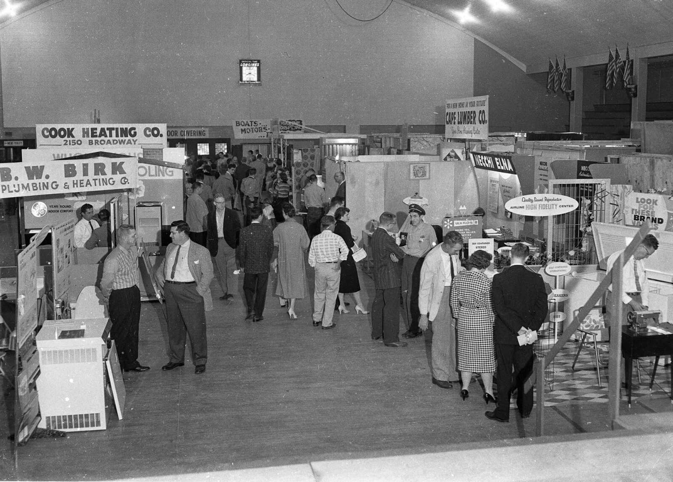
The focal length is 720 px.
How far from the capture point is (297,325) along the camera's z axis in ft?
29.3

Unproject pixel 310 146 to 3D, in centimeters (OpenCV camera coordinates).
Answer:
(-80, -288, 2197)

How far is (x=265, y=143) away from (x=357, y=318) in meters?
19.3

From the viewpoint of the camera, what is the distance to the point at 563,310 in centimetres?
852

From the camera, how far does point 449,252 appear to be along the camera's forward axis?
671cm

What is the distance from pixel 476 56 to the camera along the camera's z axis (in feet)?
90.6

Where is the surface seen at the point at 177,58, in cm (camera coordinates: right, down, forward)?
(-580, -665, 2622)

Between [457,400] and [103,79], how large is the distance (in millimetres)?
22934

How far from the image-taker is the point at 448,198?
39.8 feet

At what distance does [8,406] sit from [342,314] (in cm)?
436

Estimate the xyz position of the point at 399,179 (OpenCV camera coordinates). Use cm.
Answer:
(107, -103, 1210)

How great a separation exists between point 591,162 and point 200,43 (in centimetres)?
1930

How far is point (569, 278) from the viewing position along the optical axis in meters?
8.38

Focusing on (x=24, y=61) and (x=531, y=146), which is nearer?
(x=531, y=146)

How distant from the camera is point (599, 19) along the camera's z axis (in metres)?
20.4

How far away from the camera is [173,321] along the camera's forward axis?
7.07 metres

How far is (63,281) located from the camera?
722 cm

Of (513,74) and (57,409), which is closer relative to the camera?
(57,409)

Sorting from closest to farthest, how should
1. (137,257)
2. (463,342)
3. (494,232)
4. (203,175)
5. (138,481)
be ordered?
1. (138,481)
2. (463,342)
3. (137,257)
4. (494,232)
5. (203,175)

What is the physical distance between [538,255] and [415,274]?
156cm

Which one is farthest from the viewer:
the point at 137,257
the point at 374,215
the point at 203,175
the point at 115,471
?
the point at 203,175

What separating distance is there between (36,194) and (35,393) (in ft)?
10.4

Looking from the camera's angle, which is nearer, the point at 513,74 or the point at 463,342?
the point at 463,342
